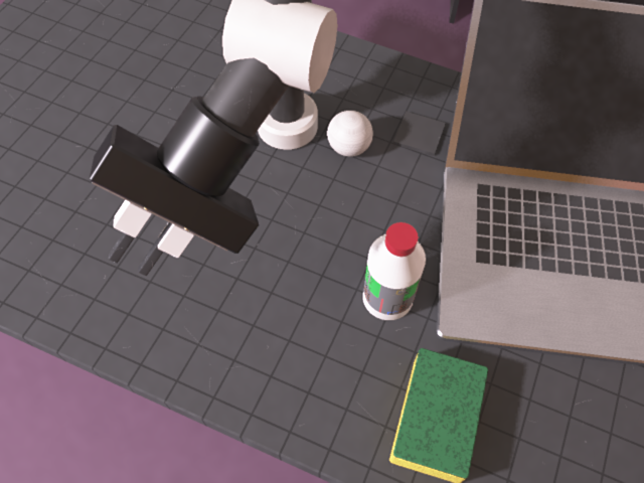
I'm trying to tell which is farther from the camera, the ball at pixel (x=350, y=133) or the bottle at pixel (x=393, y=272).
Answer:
Probably the ball.
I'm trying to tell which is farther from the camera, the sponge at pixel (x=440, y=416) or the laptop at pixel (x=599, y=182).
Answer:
Probably the laptop.
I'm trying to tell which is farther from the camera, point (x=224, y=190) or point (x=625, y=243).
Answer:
Probably point (x=625, y=243).
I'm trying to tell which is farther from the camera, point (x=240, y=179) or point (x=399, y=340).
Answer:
Probably point (x=240, y=179).
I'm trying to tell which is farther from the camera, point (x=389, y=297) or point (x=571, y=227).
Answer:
Probably point (x=571, y=227).
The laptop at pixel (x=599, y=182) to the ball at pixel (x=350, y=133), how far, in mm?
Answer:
Estimated: 317 mm.
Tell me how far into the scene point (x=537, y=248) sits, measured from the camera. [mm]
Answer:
Depth: 701 mm.
